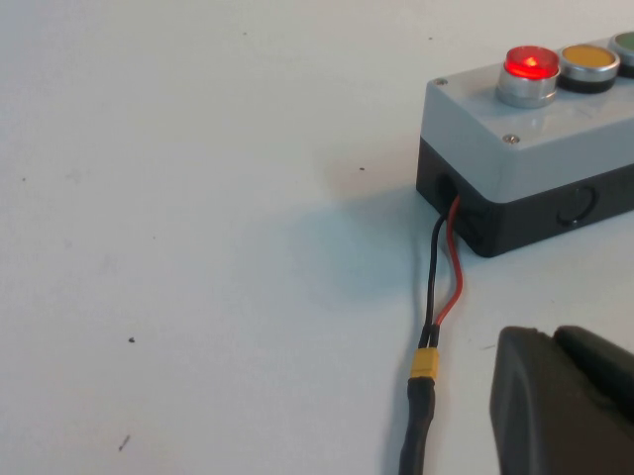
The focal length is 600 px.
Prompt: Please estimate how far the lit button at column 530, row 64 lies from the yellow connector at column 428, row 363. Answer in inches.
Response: Roughly 5.6 in.

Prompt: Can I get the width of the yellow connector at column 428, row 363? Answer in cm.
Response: Roughly 1.0 cm.

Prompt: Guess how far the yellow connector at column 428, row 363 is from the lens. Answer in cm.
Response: Roughly 24.5 cm.

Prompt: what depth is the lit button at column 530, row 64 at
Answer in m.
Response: Roughly 0.273 m.

